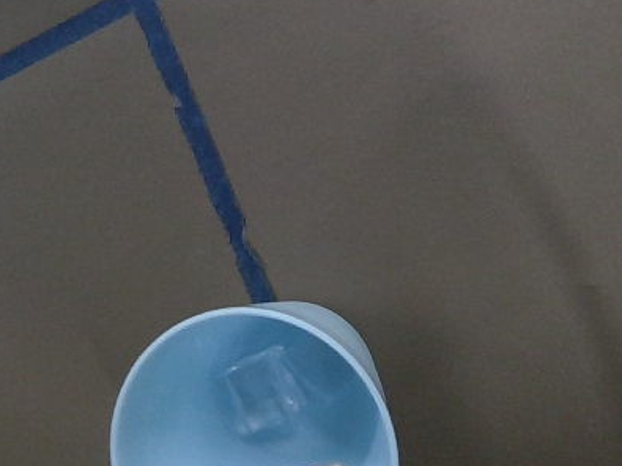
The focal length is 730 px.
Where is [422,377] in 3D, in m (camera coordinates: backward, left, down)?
(-0.266, -0.039, 0.051)

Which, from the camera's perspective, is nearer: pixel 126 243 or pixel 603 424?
pixel 603 424

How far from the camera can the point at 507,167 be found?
25.8 centimetres

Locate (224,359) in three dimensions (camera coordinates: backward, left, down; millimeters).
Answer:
(-261, 31, 45)

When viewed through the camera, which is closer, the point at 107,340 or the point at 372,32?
the point at 372,32

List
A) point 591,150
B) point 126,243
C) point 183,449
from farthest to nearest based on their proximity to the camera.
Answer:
point 126,243 → point 591,150 → point 183,449

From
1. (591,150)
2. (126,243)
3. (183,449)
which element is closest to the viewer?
(183,449)

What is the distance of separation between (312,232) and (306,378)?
0.052 metres

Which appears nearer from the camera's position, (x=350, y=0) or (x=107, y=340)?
(x=350, y=0)

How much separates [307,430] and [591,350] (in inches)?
3.94

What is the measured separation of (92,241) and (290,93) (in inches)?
3.84

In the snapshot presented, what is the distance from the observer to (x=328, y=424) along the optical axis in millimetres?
261

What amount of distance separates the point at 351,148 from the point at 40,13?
0.137 meters

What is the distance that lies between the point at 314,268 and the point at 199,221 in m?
0.047

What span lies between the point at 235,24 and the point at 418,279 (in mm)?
115

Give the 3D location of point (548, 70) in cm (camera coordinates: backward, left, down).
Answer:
(-25.4, -8.1, -5.6)

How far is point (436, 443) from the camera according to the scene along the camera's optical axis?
0.267m

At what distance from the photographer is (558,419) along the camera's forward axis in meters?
0.260

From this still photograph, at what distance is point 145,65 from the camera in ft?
0.901

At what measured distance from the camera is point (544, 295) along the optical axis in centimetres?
25.8

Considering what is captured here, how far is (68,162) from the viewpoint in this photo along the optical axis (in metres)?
0.282

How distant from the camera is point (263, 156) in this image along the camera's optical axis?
0.886ft

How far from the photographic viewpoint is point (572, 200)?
25.5 centimetres
